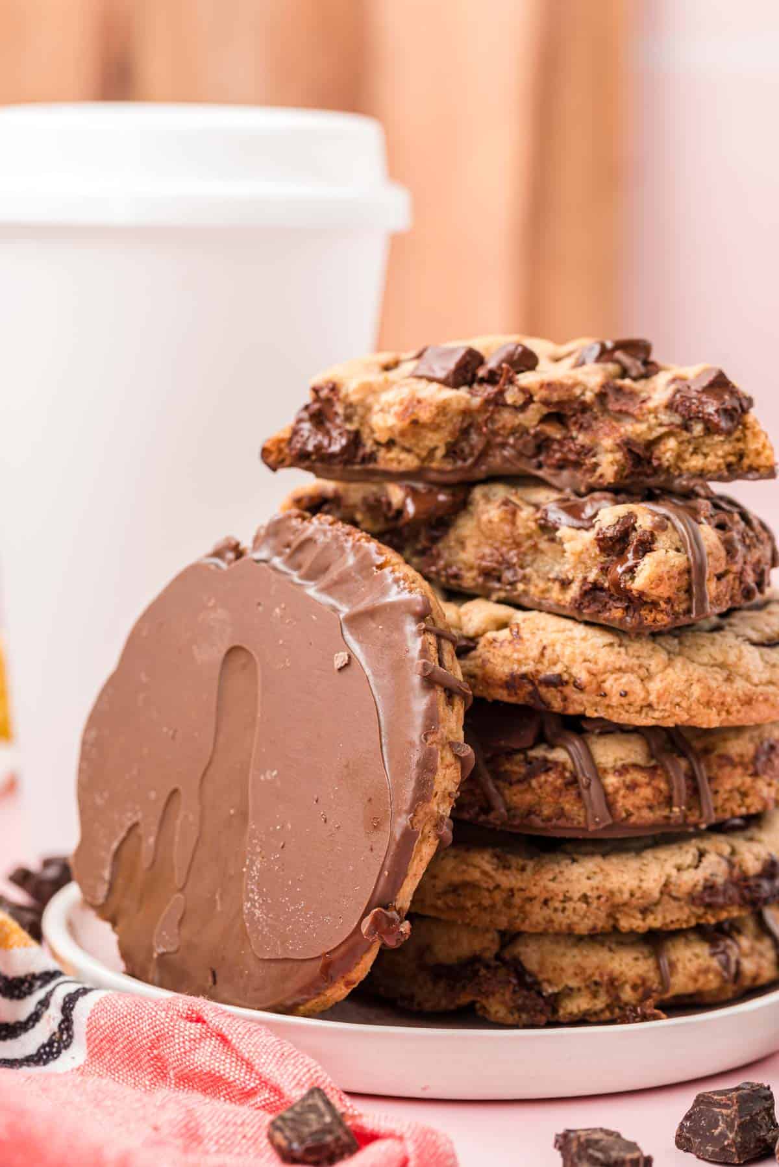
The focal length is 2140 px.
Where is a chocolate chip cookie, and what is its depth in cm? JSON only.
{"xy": [273, 767], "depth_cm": 36.2}
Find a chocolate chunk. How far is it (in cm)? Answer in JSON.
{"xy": [620, 356], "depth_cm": 38.4}
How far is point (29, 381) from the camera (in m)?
0.486
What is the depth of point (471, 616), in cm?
37.3
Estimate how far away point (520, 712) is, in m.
0.373
